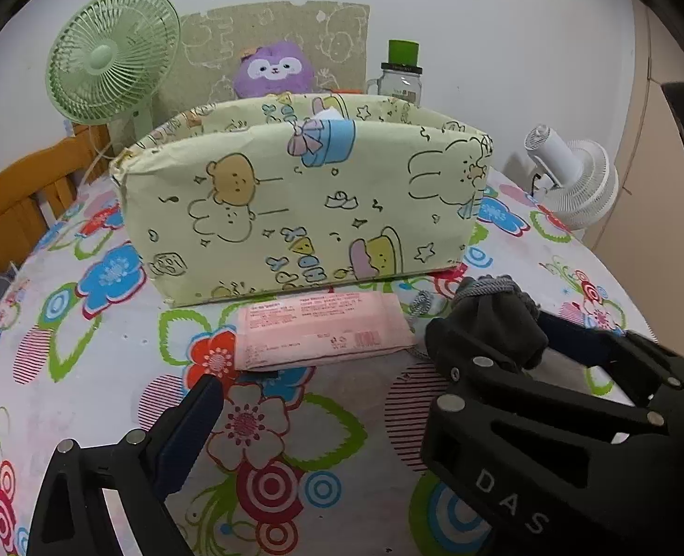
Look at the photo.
pixel (388, 127) depth from viewpoint (m) ... 0.112
sensor-to-pixel (269, 57) distance (m) ... 0.378
less depth (pixel (161, 449) vs pixel (307, 470)) ... pixel (161, 449)
pixel (449, 423) z-depth (m) ... 0.054
distance between pixel (307, 470) and pixel (449, 423) (m) ... 0.075
